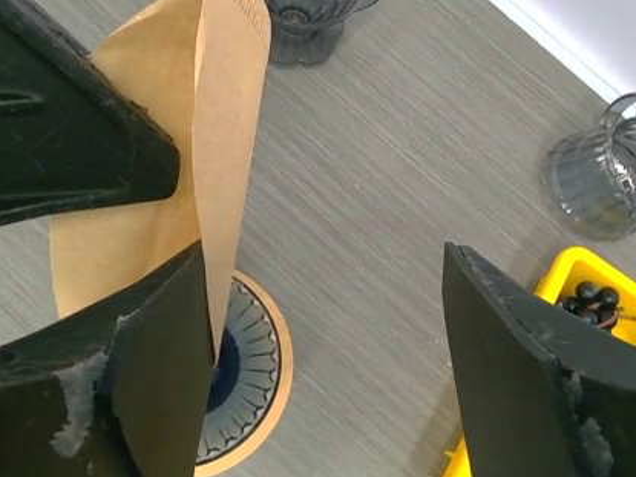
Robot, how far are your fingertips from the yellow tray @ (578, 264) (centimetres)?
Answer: 41.0cm
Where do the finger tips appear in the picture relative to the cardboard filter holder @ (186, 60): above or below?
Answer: Below
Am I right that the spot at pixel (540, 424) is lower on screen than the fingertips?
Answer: Yes
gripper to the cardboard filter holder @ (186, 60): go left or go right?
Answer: Left
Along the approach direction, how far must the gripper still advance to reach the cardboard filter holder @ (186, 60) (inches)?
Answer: 0.7in
